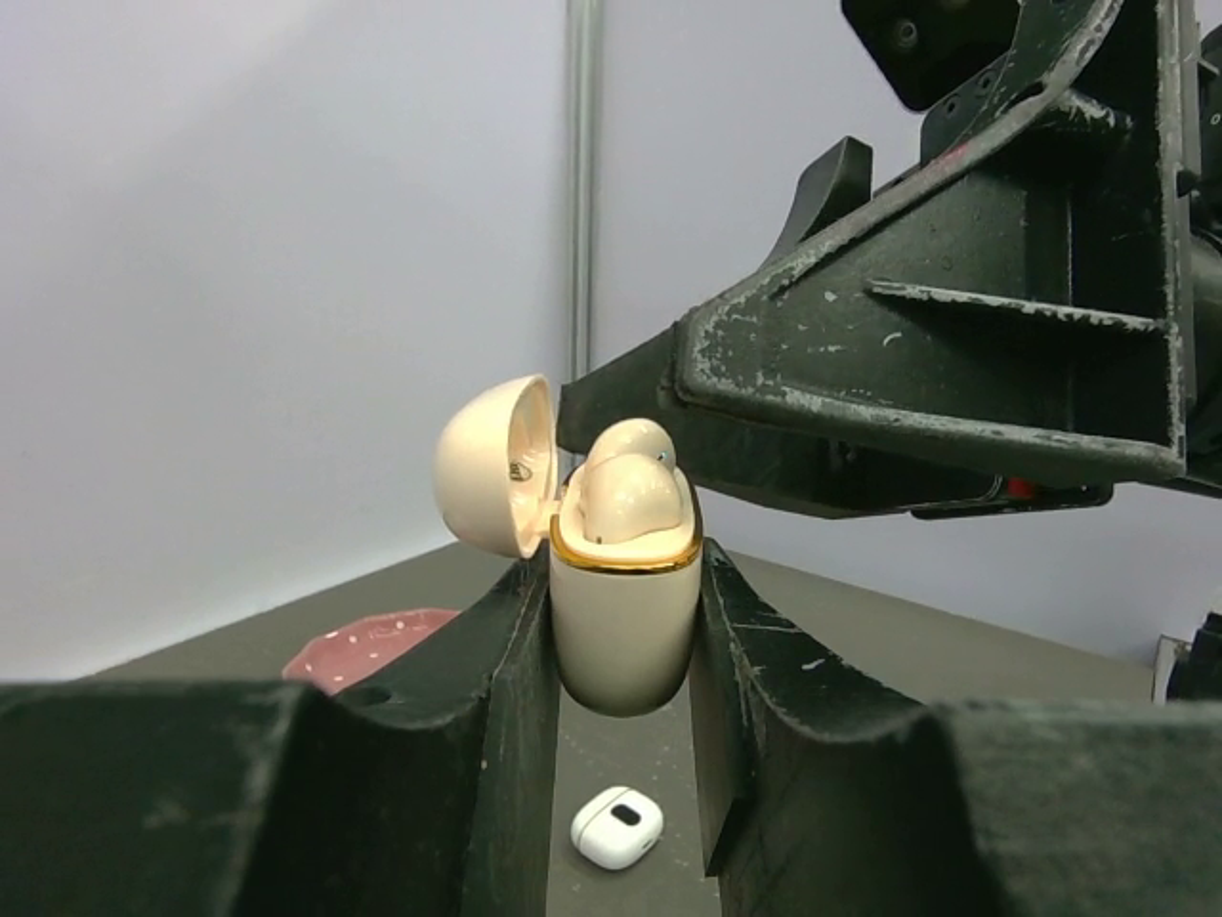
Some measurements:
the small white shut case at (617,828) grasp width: 5 centimeters.
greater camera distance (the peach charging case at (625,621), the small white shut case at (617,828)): The small white shut case.
